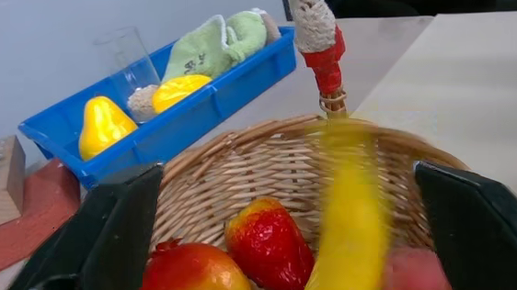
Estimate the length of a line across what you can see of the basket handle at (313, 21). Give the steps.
Real size ≈ 1.9 cm
Edge pixels: (296, 29), (332, 14)
Apparent size = √((332 - 296)² + (29 - 14)²) = 39 px
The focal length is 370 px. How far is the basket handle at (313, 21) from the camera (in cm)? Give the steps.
Depth = focal length × real size / apparent size = 370 × 1.9 / 39 = 18.0 cm
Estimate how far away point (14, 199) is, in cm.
36.3
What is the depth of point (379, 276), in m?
0.173
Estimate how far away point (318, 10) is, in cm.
17.5
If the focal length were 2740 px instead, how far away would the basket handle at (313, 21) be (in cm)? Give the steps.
Depth = focal length × real size / apparent size = 2740 × 1.9 / 39 = 133.5 cm
